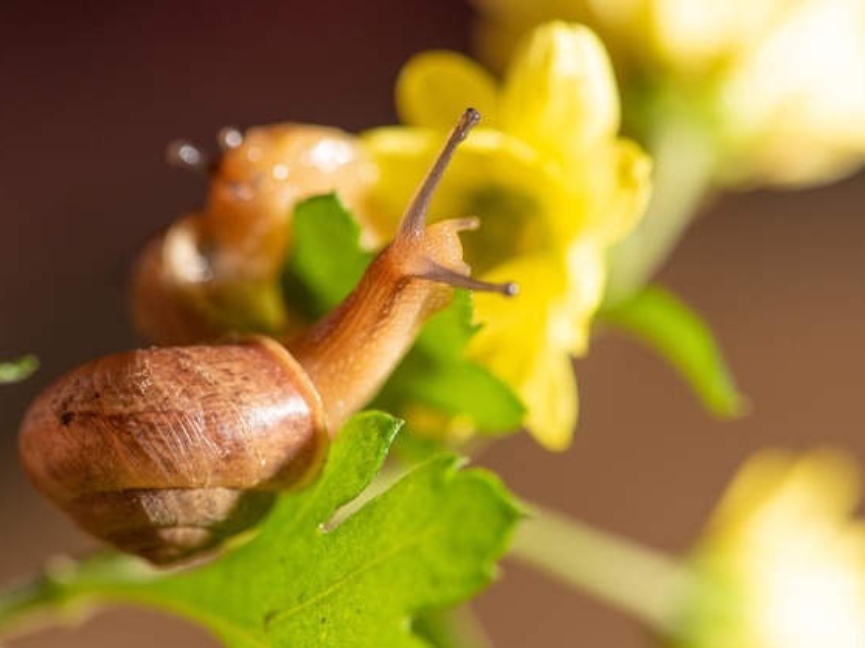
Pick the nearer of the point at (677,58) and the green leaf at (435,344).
green leaf at (435,344)
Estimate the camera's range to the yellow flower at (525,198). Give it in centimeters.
9.5
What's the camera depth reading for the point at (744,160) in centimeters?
12.7
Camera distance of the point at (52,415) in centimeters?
7.7
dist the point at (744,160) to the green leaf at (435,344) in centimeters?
4.9
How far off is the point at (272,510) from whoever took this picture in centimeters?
8.2
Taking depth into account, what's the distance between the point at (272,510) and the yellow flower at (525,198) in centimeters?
2.3
